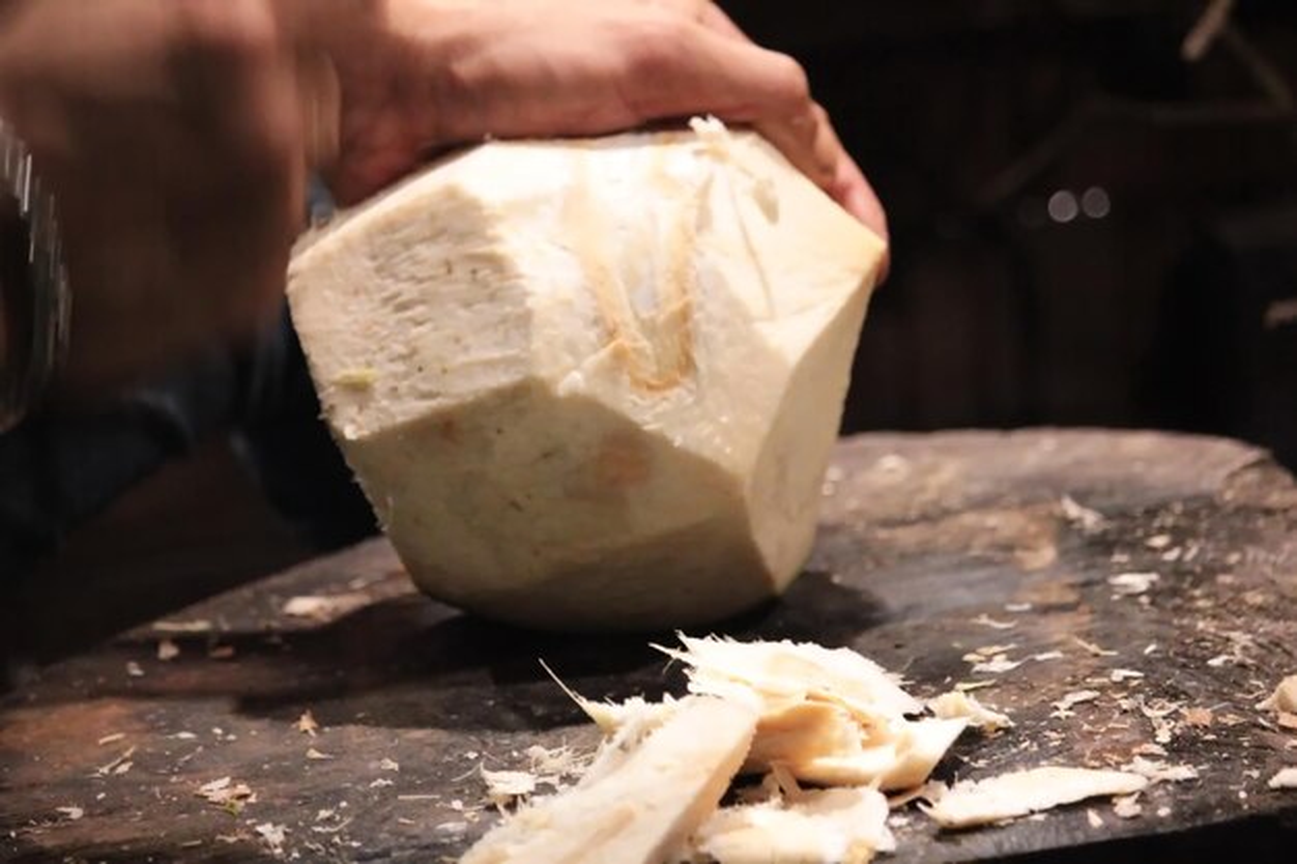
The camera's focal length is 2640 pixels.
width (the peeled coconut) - 5.4 inches
